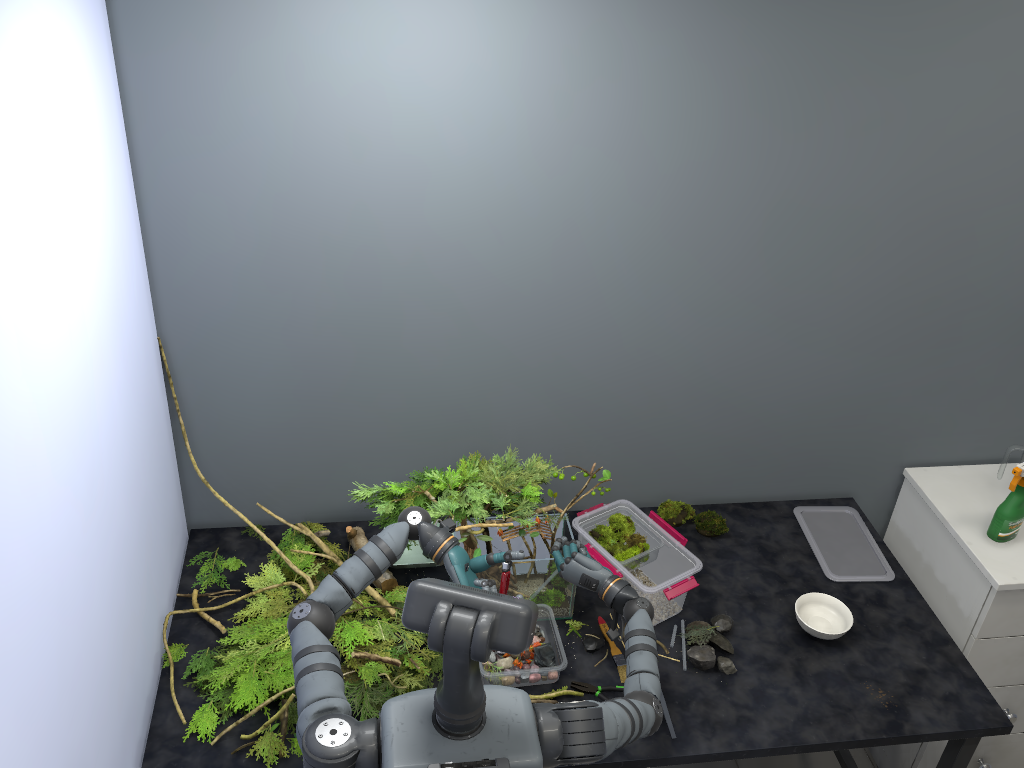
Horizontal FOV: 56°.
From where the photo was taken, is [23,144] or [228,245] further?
[228,245]

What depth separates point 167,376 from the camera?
213.2 centimetres

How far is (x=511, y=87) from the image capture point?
1901 millimetres

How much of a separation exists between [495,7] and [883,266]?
1.101 metres

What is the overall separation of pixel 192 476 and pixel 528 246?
97.6 centimetres

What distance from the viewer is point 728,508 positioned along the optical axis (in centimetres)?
255.1

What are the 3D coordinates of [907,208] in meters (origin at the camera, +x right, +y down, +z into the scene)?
(0.904, -0.401, 2.180)

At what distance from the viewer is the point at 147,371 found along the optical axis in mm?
1972

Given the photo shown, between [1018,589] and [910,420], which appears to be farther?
[910,420]

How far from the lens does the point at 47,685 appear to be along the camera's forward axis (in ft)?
4.296

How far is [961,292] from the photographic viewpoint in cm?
232.6

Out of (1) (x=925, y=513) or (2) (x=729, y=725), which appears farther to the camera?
(1) (x=925, y=513)

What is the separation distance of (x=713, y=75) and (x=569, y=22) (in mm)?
323

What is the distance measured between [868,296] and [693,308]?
0.436 metres

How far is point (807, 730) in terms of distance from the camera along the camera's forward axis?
195.1 centimetres

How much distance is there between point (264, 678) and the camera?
190.1 cm

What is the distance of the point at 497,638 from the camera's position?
1299 millimetres

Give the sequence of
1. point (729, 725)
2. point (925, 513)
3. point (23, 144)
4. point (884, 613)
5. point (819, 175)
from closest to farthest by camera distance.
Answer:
1. point (23, 144)
2. point (729, 725)
3. point (819, 175)
4. point (884, 613)
5. point (925, 513)

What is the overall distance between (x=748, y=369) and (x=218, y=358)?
4.134 ft

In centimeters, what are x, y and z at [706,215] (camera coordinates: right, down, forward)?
(43.1, -37.4, 211.5)

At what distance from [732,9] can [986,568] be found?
1414mm

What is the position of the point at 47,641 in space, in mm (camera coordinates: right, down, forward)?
(-640, 355, 1314)

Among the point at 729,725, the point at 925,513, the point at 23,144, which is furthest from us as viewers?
the point at 925,513
